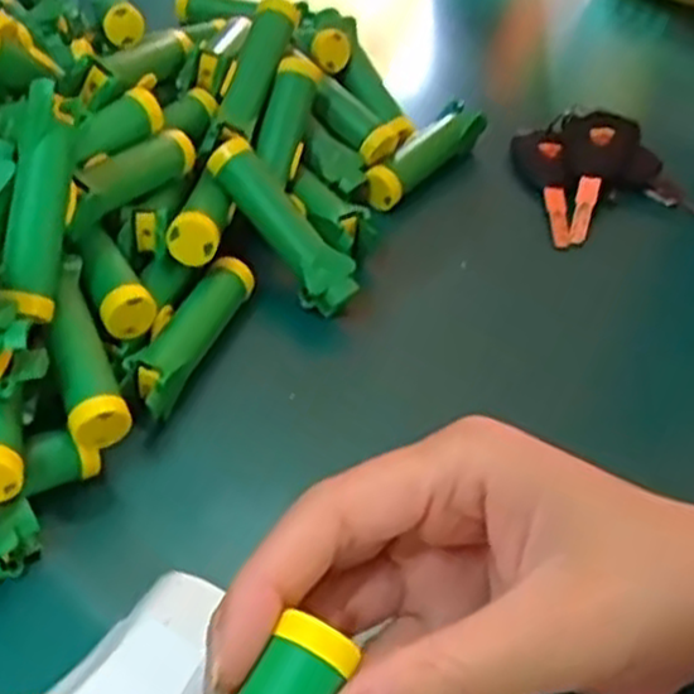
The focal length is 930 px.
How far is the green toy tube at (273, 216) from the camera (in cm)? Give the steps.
Edges: (212, 152), (348, 302)
Actual size ≈ 8.2 cm
Size in pixels = √((348 − 212)² + (302 − 152)²) = 202 px
Depth = focal length × actual size / size in pixels = 930 × 8.2 / 202 = 37.8 cm
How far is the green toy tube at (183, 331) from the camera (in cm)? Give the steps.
Edges: (242, 261), (144, 406)
Actual size ≈ 6.6 cm
Size in pixels = √((242 − 144)² + (406 − 261)²) = 175 px
Depth = focal length × actual size / size in pixels = 930 × 6.6 / 175 = 35.1 cm
